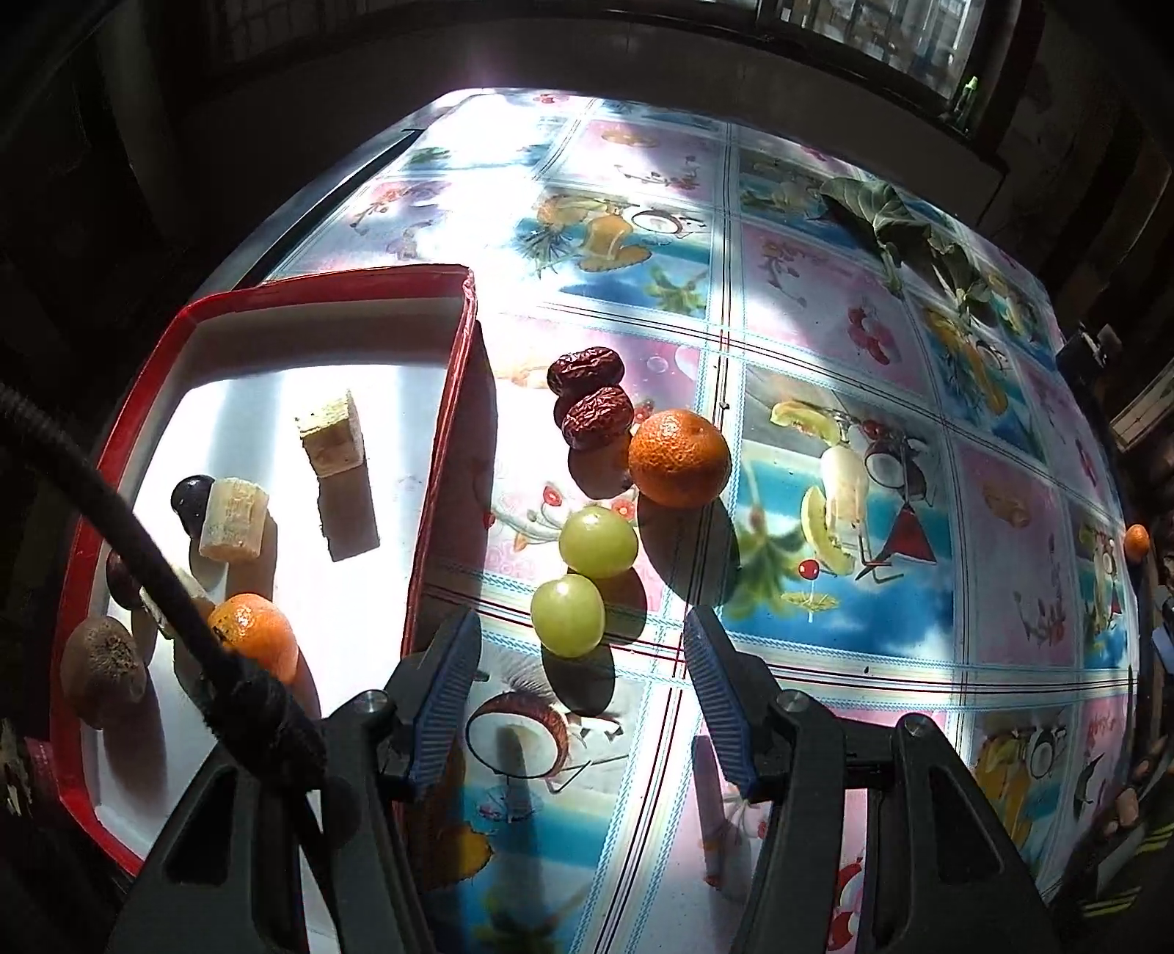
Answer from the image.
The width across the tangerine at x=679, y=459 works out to 0.036 metres.
